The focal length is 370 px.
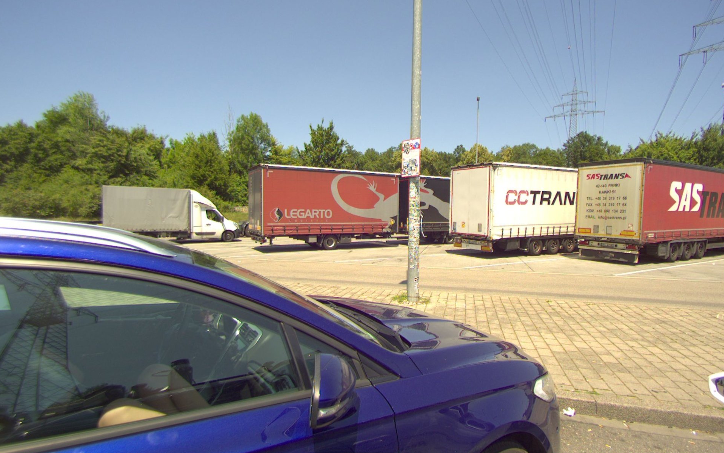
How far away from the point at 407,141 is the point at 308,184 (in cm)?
1241

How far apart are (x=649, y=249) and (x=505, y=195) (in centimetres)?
608

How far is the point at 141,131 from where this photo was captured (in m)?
37.6

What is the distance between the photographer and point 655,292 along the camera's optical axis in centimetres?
831

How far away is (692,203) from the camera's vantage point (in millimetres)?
16491

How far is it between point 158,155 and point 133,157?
6343 mm

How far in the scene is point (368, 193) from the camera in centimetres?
2018

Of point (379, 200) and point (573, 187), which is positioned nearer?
point (573, 187)

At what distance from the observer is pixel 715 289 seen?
8.99 metres

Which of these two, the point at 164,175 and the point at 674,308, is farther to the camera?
the point at 164,175

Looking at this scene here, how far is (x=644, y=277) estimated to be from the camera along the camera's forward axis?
11.0 metres

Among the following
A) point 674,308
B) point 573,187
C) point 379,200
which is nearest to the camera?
point 674,308

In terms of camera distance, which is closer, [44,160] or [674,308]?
[674,308]

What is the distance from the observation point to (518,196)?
54.6ft

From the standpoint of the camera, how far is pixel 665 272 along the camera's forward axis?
1227cm

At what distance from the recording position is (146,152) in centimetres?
4031

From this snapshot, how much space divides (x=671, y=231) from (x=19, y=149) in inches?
2115

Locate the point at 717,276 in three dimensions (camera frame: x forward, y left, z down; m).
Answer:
(11.63, -11.18, 1.53)

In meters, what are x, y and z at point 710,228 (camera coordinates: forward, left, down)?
(17.61, -16.59, 0.09)

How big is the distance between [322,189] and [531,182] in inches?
392

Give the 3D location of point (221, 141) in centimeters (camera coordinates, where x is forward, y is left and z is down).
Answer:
(4428, 1666, -959)

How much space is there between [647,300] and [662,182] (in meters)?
10.5

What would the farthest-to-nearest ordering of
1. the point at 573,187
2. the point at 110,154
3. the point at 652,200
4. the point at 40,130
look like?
the point at 40,130 > the point at 110,154 > the point at 573,187 > the point at 652,200
